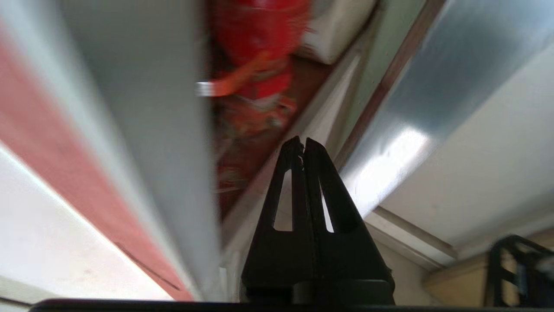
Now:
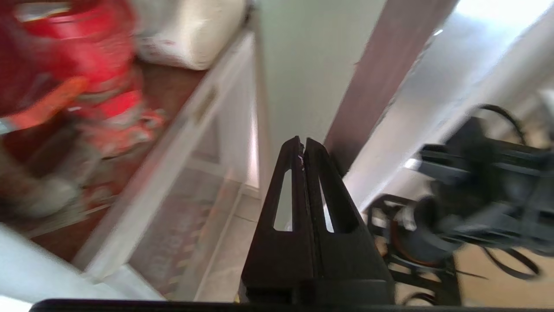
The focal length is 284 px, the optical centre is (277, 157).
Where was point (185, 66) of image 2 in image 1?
[316, 58]
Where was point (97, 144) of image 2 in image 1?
[236, 124]
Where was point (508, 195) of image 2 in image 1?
out of view
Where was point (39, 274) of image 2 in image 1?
[210, 251]
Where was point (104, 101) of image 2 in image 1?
[263, 80]
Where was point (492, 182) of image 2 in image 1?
out of view
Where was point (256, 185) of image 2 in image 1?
hidden
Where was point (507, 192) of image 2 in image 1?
out of view
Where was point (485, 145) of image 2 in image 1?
out of view
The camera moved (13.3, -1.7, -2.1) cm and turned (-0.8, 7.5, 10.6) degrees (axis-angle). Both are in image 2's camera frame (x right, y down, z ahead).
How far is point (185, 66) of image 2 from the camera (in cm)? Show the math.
Match in image 1: (316, 58)
Lens distortion: small
With the camera's turn undone = (316, 58) rotated by (0.8, -7.5, -10.6) degrees = (260, 52)
Disparity in x = 260 - 185 = 75 px
Pixels from centre = 260 - 277 = -17 px
Depth = (focal length * move right - pixels from centre * move ahead) / disparity = (284 * 13.3 - (-17) * (-2.1)) / 75 = (3777.2 - 35.7) / 75 = 3741.5 / 75 = 49.9 cm
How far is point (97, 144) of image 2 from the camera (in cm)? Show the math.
Match in image 1: (236, 124)
Lens distortion: small
With the camera's turn undone = (236, 124) rotated by (0.8, -7.5, -10.6) degrees = (191, 131)
Disparity in x = 191 - 97 = 94 px
Pixels from centre = 191 - 277 = -86 px
Depth = (focal length * move right - pixels from centre * move ahead) / disparity = (284 * 13.3 - (-86) * (-2.1)) / 94 = (3777.2 - 180.6) / 94 = 3596.6 / 94 = 38.3 cm
